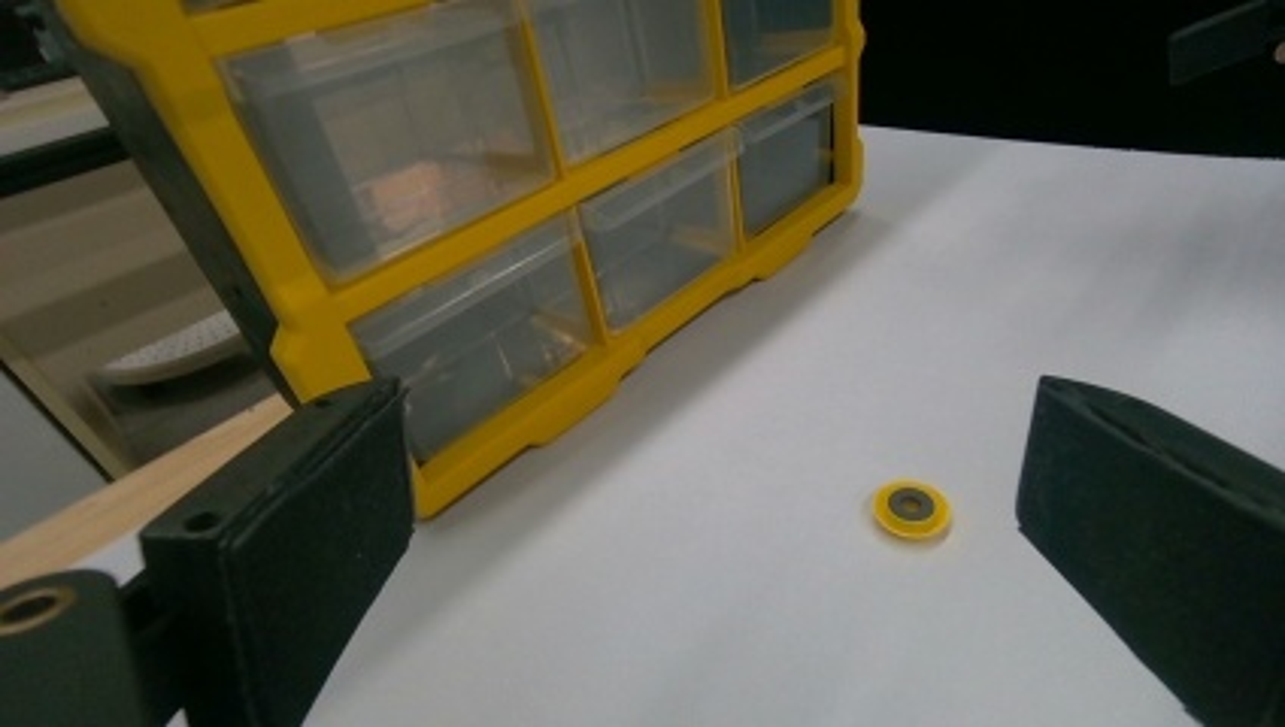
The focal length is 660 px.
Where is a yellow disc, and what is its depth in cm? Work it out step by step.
Position in the image: (913, 507)
Opposite edges: (874, 508), (950, 508)
Apparent size = 950 - 874 = 76 px
Real size ≈ 2.9 cm
Depth = focal length * real size / apparent size = 660 * 2.9 / 76 = 25.2 cm
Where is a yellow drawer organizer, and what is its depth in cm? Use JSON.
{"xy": [501, 174], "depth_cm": 28.5}
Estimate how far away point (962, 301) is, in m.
0.380
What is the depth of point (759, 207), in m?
0.429
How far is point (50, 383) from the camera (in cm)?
106.8
